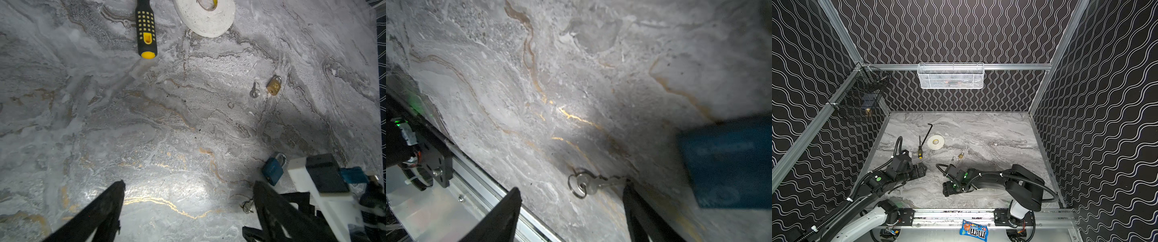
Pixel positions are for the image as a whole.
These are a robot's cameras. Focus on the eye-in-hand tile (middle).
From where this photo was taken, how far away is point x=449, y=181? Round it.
21 centimeters
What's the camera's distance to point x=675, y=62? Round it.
7 centimeters
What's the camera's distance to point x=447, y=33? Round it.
14 centimeters
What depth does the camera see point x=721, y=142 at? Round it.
6 centimeters
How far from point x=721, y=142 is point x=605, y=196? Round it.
8 centimeters
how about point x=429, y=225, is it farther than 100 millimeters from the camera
Yep
